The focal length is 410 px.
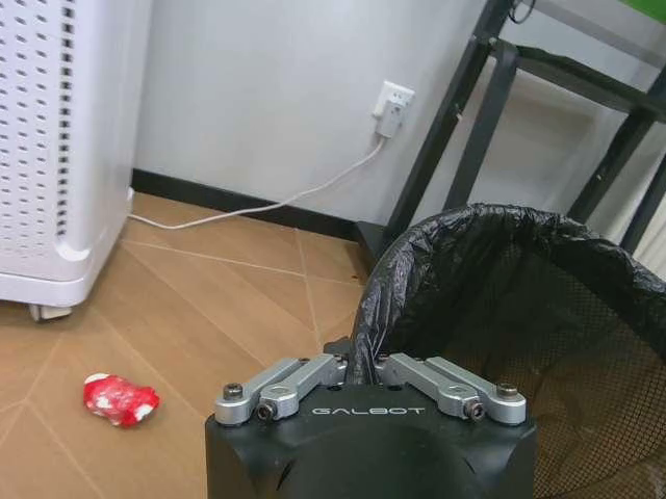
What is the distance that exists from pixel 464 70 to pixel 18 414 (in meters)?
0.95

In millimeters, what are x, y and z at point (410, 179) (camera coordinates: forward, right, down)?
(1001, 184, -187)

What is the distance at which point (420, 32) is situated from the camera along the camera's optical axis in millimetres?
932

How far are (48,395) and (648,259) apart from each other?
149.1 cm

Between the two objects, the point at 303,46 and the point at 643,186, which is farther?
the point at 643,186

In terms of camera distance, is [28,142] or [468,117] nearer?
[28,142]

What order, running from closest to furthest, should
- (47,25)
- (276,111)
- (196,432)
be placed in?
(47,25) < (196,432) < (276,111)

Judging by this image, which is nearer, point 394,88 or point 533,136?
point 394,88

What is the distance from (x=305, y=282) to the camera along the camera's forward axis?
36.44 inches

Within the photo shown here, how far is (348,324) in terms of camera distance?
2.742 ft

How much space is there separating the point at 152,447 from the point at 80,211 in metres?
0.30

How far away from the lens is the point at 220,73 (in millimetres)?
904

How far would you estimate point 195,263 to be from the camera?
2.759ft

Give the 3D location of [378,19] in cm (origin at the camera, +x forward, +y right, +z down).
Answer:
(90.2, 9.5, -52.6)

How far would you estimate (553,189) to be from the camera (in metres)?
1.22

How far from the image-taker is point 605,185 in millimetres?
1089

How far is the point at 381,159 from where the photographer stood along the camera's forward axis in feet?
3.52

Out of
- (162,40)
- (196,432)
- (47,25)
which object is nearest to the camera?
(47,25)

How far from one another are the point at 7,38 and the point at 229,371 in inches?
18.95

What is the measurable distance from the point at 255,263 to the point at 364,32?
57.2cm

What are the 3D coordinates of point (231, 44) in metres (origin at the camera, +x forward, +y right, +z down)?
(0.879, -0.224, -0.458)

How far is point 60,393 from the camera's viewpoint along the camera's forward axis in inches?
20.02

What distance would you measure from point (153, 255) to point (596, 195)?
1.12 meters
